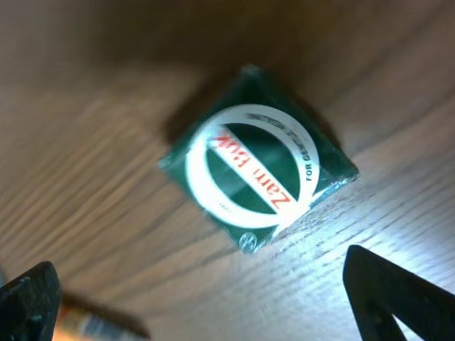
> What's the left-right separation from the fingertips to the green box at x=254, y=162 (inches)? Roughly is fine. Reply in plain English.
It comes to 1 in right.
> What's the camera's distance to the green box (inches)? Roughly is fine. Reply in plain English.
Looks like 5 in.
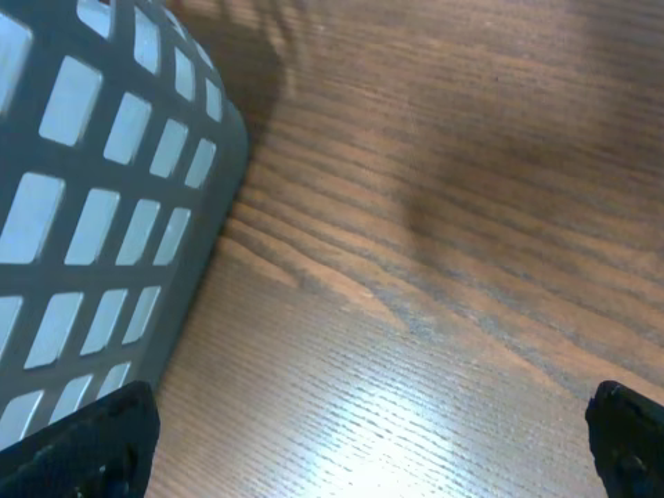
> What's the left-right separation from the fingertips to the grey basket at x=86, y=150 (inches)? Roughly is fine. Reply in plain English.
It comes to 3 in left.
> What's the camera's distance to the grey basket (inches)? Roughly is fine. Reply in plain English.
Looks like 5 in.
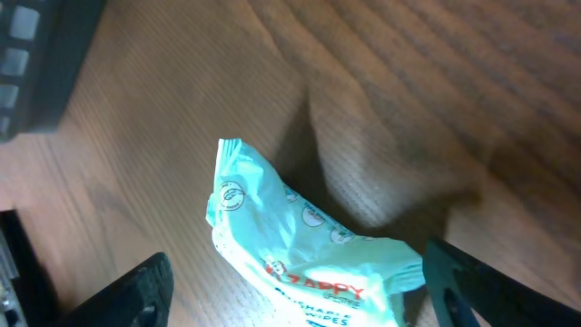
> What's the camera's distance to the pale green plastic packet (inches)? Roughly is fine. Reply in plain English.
Looks like 5 in.
